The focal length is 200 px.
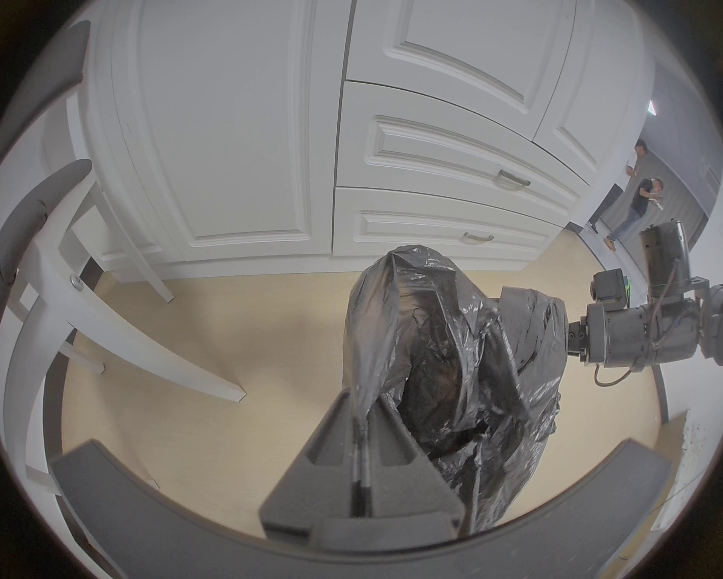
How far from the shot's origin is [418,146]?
0.29m

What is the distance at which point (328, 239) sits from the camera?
443mm

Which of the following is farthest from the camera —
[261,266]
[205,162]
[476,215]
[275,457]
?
[261,266]

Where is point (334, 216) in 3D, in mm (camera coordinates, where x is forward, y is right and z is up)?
(393, -54, 155)

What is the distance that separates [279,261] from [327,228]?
165 millimetres

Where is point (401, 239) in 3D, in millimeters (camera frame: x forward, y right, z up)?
(474, 104, 127)

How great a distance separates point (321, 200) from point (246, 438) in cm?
49.5

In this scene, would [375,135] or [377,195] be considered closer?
[375,135]

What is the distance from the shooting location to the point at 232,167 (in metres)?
0.27

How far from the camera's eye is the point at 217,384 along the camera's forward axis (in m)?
0.24

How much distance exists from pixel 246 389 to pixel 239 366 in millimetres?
56

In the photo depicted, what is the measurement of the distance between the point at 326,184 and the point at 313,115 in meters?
0.12

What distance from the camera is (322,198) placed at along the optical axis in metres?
0.35

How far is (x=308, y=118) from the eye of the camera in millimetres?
232

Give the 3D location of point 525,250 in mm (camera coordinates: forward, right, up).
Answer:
(567, 598, 145)

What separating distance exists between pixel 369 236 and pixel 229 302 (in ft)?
1.32

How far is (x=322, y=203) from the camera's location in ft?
1.20

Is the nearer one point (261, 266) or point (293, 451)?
point (293, 451)

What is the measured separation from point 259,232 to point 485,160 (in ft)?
1.67

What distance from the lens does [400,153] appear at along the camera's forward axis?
29.8cm

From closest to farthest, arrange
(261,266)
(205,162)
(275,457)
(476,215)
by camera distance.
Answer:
(205,162) < (275,457) < (476,215) < (261,266)

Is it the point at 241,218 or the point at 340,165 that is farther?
the point at 241,218

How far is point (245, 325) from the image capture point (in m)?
0.43
